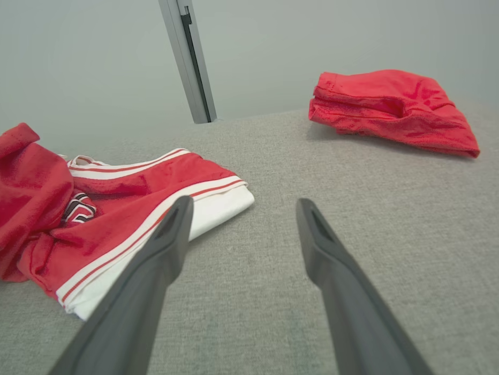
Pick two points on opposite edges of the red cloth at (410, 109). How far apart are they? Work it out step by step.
Physical size ≈ 14.3 cm
Edge pixels: (314, 91), (466, 120)
Apparent size = √((466 − 314)² + (120 − 91)²) = 155 px
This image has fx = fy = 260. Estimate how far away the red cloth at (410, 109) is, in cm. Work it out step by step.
Depth = focal length × physical size ÷ apparent size = 260 × 14.3 ÷ 155 = 24.0 cm
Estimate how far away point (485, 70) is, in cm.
59.8
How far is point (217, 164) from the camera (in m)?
0.257
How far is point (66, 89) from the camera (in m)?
0.643
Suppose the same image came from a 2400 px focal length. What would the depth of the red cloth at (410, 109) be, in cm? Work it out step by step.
Depth = focal length × physical size ÷ apparent size = 2400 × 14.3 ÷ 155 = 221.4 cm
